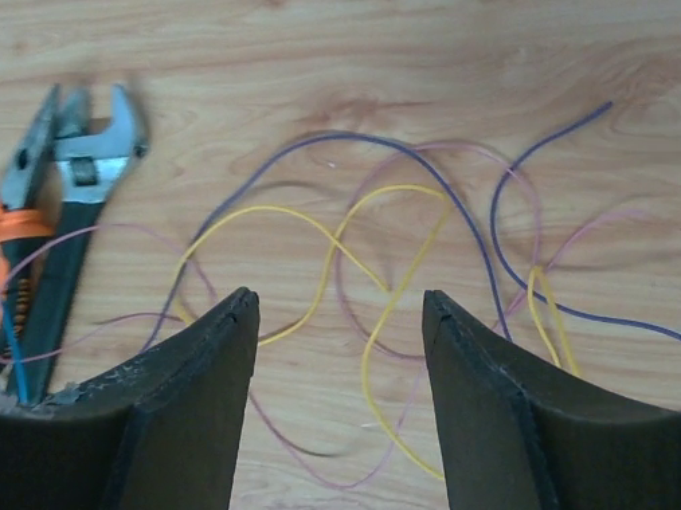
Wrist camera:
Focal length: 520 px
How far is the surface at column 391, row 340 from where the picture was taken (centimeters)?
That's 23.1 centimeters.
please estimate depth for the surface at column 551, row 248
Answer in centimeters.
Around 21.1 centimeters.
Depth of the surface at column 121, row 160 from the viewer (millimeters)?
Roughly 253 millimeters from the viewpoint.
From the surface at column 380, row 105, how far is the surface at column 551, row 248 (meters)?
Close to 0.094 meters.
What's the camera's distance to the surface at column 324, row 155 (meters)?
Approximately 0.236 meters.
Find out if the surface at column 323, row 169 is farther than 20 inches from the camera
no
